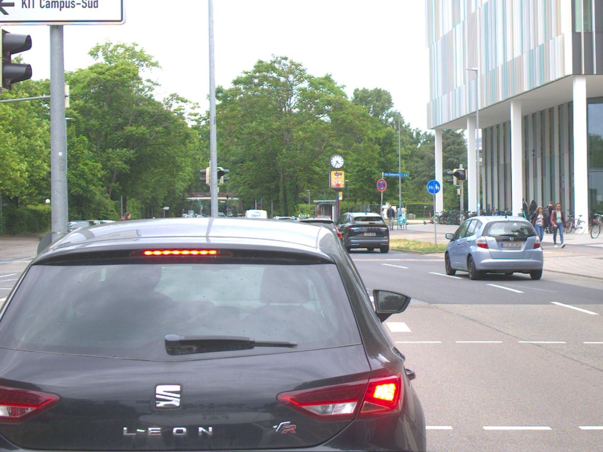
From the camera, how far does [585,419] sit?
30.5ft

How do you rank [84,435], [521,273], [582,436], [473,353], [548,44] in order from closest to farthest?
[84,435]
[582,436]
[473,353]
[521,273]
[548,44]

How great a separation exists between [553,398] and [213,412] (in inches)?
267

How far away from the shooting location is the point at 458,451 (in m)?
8.02

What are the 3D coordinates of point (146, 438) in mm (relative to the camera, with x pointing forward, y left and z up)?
(4026, 481, -656)

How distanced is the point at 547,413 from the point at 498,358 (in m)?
3.52

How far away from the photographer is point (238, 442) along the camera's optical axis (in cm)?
403

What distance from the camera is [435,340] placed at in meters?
15.2

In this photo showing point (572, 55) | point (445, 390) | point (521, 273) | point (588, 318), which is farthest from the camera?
point (572, 55)

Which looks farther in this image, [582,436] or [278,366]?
[582,436]

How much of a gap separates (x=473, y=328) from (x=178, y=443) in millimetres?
13012

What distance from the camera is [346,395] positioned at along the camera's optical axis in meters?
4.13

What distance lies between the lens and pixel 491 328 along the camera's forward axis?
16724 mm

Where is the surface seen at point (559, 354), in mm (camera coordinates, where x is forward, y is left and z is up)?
(13607, -2718, -1349)

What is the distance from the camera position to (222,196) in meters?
42.1

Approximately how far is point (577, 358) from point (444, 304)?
316 inches

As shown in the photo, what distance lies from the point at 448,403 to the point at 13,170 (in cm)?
6674

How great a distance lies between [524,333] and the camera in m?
16.1

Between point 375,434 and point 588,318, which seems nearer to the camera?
point 375,434

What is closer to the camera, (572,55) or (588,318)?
(588,318)

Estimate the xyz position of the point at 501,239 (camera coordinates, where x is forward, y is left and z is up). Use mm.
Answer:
(28907, -4494, -310)

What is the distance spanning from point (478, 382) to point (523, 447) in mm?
3095

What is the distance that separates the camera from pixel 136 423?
4005 mm
